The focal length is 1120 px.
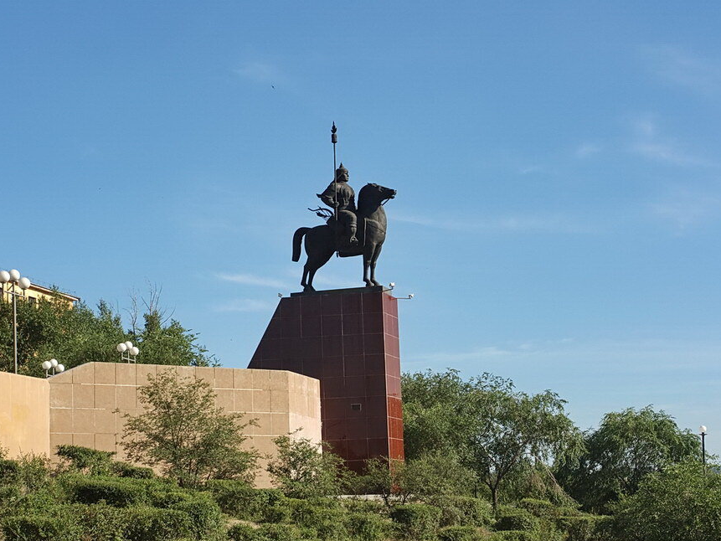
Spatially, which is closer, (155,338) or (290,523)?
(290,523)

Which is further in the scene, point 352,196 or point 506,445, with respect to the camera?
point 506,445

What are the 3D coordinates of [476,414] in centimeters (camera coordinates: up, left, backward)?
(-592, -480, -4629)

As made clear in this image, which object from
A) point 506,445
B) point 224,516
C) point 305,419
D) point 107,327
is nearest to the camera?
point 224,516

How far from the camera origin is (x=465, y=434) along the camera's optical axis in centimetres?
4494

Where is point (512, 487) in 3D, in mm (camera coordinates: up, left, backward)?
(-9424, -6572, -48713)

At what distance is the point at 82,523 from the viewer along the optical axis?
1669 centimetres

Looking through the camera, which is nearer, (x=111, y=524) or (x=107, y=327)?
(x=111, y=524)

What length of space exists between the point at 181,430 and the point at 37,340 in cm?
3402

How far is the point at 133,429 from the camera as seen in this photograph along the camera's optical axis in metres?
24.7

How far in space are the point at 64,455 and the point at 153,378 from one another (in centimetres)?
289

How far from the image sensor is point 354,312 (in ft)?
104

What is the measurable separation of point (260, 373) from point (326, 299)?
4.20 metres

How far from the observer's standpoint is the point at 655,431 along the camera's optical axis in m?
51.2

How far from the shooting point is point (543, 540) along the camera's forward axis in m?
26.6

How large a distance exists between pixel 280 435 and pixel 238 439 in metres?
3.52

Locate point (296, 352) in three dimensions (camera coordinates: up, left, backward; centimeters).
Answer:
(-232, 181, -3191)

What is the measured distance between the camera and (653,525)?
2359 centimetres

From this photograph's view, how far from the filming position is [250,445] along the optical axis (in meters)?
28.1

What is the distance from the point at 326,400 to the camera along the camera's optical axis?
31450 mm

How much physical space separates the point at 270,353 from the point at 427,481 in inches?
279

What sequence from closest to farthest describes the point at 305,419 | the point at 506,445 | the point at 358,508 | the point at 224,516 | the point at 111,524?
the point at 111,524 < the point at 224,516 < the point at 358,508 < the point at 305,419 < the point at 506,445

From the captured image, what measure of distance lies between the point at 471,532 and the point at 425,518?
105 cm
